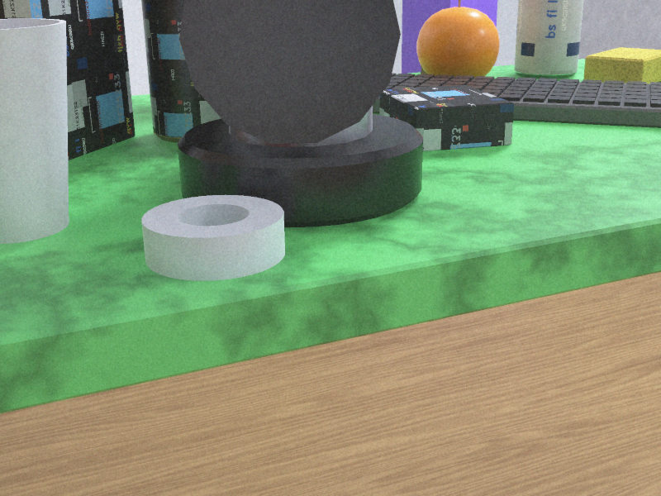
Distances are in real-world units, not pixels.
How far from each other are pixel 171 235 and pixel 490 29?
0.541 m

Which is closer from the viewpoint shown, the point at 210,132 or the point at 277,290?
the point at 277,290

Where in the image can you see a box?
(451, 116)

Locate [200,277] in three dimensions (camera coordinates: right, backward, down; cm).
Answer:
(-5.4, -33.8, 1.2)

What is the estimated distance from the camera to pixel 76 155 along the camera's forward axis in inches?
21.61

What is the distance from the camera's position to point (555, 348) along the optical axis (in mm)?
2125

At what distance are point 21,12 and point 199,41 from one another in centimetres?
17.8

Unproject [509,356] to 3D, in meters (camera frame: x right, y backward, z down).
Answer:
(0.459, -2.086, 0.279)

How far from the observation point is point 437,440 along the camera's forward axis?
1.735m

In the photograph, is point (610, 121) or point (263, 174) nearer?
point (263, 174)

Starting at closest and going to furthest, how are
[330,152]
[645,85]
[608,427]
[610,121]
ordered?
[330,152], [610,121], [645,85], [608,427]

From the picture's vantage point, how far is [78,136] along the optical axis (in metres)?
0.548

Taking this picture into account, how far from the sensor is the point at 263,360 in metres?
2.090

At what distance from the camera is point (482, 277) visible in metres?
0.370

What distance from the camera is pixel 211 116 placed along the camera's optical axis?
581 mm

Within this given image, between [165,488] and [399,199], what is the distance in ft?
4.337

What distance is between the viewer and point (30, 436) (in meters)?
1.774
